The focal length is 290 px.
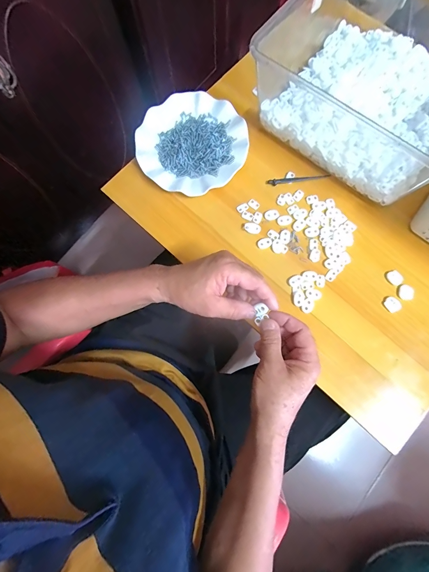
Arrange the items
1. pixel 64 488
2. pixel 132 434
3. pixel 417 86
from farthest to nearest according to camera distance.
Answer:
pixel 417 86
pixel 132 434
pixel 64 488

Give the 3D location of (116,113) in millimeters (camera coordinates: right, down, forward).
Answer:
(-248, -435, 724)

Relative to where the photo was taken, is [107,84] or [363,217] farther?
[107,84]

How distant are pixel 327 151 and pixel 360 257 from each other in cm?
17.2

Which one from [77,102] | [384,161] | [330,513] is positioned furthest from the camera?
[330,513]

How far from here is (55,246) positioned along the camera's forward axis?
944 millimetres

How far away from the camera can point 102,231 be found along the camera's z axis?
1005 millimetres

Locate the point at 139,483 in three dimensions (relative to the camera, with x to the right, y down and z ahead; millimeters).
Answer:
(-68, 180, 262)

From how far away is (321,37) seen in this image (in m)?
0.500

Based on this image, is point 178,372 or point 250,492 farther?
point 178,372

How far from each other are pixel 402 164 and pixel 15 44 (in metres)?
0.669

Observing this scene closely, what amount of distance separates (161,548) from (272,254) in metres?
0.367

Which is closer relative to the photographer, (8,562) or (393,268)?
(8,562)

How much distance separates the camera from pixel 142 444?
0.979ft

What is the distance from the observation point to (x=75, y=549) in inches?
7.28

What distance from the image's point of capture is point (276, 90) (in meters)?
0.487

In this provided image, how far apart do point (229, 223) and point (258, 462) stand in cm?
33.2

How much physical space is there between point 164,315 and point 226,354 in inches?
4.99

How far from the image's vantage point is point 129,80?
2.315 feet

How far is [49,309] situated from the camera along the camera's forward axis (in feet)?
1.159

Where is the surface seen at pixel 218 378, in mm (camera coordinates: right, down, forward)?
(7, 160, 498)

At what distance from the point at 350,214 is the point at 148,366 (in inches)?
16.05

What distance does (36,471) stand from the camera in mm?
200
